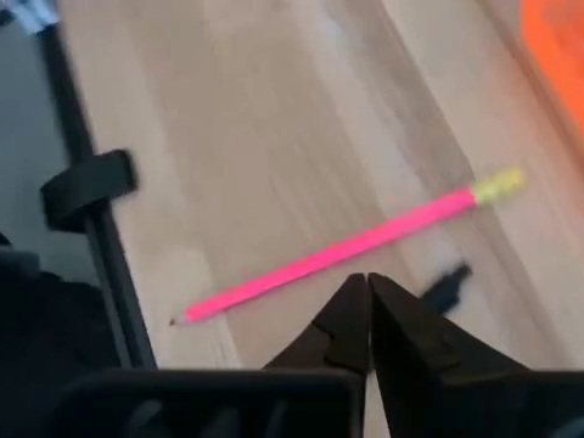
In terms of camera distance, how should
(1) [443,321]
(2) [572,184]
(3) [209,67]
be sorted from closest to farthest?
(1) [443,321], (2) [572,184], (3) [209,67]

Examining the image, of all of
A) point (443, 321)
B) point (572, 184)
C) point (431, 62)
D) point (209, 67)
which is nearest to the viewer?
point (443, 321)

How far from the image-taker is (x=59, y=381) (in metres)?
0.223

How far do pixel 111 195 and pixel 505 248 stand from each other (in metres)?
0.199

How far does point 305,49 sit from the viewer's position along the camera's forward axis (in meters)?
0.203

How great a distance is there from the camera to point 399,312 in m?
0.077

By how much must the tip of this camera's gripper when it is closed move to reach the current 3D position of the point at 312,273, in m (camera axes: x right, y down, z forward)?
(-0.011, 0.007, 0.078)

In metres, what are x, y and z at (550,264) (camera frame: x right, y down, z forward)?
(0.111, 0.020, 0.157)

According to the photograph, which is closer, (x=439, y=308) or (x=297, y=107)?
(x=439, y=308)

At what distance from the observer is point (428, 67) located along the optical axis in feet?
0.605

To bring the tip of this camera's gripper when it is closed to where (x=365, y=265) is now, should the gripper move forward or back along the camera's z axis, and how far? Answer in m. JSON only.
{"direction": "forward", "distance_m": 0.071}

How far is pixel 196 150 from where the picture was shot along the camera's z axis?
0.212 meters

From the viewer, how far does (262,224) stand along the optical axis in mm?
196

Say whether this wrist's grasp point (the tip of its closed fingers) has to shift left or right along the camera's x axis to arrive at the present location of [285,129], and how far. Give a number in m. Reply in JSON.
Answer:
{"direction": "left", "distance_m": 0.023}

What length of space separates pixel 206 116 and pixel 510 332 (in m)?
0.181

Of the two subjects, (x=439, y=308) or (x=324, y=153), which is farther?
(x=324, y=153)

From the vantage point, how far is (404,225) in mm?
176

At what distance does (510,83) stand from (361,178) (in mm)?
81

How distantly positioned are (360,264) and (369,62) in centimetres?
10.0

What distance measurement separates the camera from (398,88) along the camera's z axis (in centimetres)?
18.7

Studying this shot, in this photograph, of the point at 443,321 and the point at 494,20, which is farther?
the point at 494,20

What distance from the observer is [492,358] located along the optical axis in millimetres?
58

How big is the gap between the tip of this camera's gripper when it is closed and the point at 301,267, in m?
0.080

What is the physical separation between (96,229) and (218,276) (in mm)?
76

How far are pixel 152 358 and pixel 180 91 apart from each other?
140 millimetres

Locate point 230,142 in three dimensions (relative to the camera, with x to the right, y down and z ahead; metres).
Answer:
(-0.031, -0.039, 0.207)

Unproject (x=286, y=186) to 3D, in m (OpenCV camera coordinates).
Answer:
(-0.002, -0.016, 0.195)
